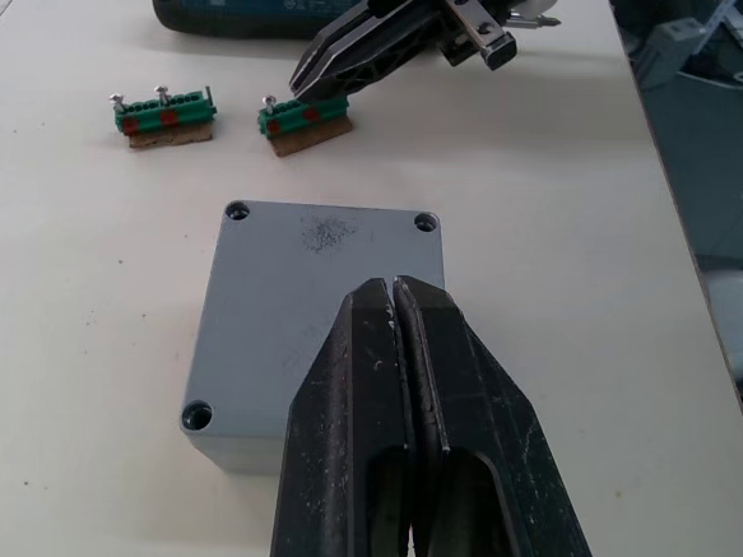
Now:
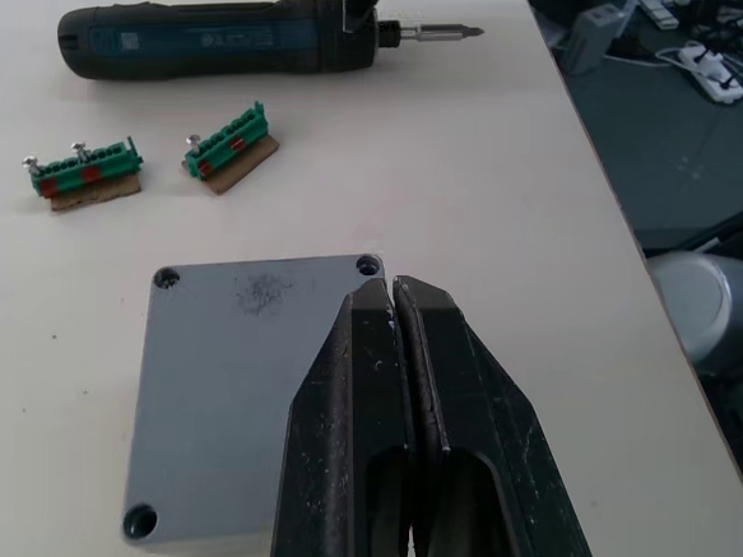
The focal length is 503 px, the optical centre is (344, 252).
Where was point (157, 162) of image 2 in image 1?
[230, 115]
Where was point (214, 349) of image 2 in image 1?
[277, 279]
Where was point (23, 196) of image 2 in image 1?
[104, 132]
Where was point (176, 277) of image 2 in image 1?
[246, 211]
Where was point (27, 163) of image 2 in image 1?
[113, 100]
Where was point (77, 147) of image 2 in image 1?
[160, 90]
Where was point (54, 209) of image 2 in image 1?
[131, 146]
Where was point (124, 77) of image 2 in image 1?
[207, 32]
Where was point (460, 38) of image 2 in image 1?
[536, 27]
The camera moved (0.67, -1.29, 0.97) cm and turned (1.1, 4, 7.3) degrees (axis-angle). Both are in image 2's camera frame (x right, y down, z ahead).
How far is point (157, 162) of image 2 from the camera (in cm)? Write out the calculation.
In image 1: (230, 115)
Lens distortion: small
Without the rotation = (230, 115) rotated by (-1.1, -4, -7.3) degrees = (177, 141)
Parallax in y = 141 - 162 = -21 px
Pixels from centre = 141 - 252 = -111 px
Depth = (focal length * move down - pixels from centre * move ahead) / parallax = (503 * (-1.29) - (-111) * 0.97) / (-21) = (-648.87 - (-107.67)) / (-21) = -541.2 / (-21) = 25.8 cm
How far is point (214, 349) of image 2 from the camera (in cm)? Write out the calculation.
In image 1: (277, 279)
Lens distortion: small
Without the rotation = (277, 279) rotated by (-1.1, -4, -7.3) degrees = (246, 300)
Parallax in y = 300 - 349 = -49 px
Pixels from centre = 300 - 252 = 48 px
Depth = (focal length * move down - pixels from centre * move ahead) / parallax = (503 * (-1.29) - 48 * 0.97) / (-49) = (-648.87 - 46.56) / (-49) = -695.43 / (-49) = 14.2 cm
